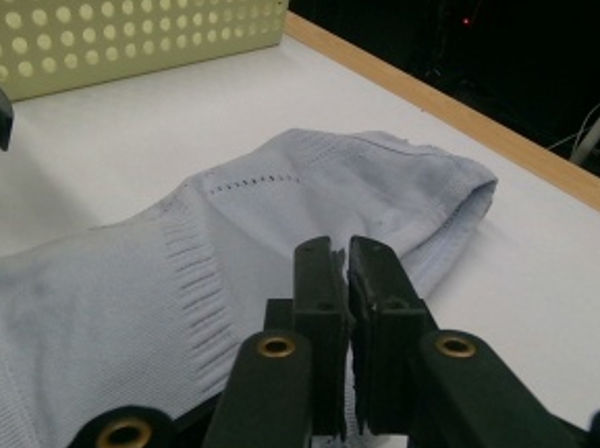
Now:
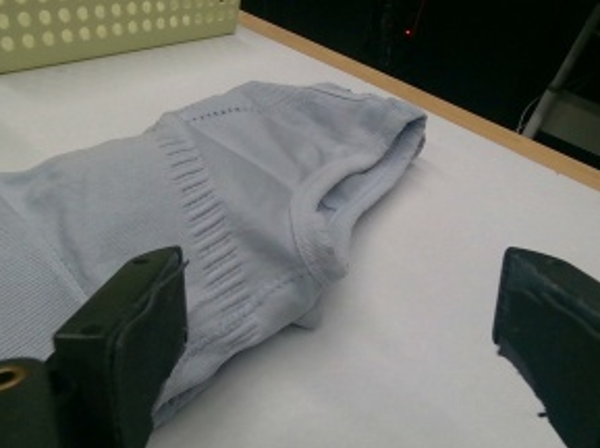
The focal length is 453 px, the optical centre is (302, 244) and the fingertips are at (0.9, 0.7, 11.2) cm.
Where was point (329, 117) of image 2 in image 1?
[379, 175]
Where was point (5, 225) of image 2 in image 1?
out of view
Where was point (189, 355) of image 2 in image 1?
out of view
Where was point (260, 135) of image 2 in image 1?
[296, 214]
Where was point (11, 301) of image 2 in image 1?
out of view
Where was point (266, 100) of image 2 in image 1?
[307, 154]
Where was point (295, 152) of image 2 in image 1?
[336, 231]
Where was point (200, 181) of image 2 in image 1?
[213, 309]
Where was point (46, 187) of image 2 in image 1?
[29, 308]
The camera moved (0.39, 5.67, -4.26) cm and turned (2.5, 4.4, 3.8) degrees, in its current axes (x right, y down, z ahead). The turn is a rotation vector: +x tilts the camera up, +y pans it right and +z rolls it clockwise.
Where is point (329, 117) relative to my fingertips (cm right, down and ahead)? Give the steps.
Same point in image 1: (379, 175)
Lens distortion: small
With the camera's turn undone = (379, 175) rotated by (-2.5, -4.4, -3.8) degrees = (339, 192)
Parallax in y = 192 - 117 = 75 px
Pixels from centre = 192 - 244 = -52 px
Depth = (focal length * move down - pixels from centre * move ahead) / parallax = (453 * 5.67 - (-52) * (-4.26)) / 75 = (2568.51 - 221.52) / 75 = 2346.99 / 75 = 31.3 cm
Right of the camera = (x - centre x) * depth / focal length = (329 - 302) * 31.3 / 453 = 1.9 cm
Down from the camera = (y - centre y) * depth / focal length = (117 - 244) * 31.3 / 453 = -8.8 cm
From the fingertips = (right, down, depth) - fingertips = (1.9, -8.8, 31.3) - (0.9, 0.7, 11.2) = (1.0, -9.5, 20.1) cm
Between the fingers? no
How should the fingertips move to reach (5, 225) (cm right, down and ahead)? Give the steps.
Same point in image 1: out of view, so can't triangulate
Estimated depth: about 17.1 cm
Right of the camera = (x - centre x) * depth / focal length = (5 - 302) * 17.1 / 453 = -11.2 cm
Down from the camera = (y - centre y) * depth / focal length = (225 - 244) * 17.1 / 453 = -0.7 cm
From the fingertips = (right, down, depth) - fingertips = (-11.2, -0.7, 17.1) - (0.9, 0.7, 11.2) = (-12.1, -1.4, 5.9) cm
Between the fingers? no
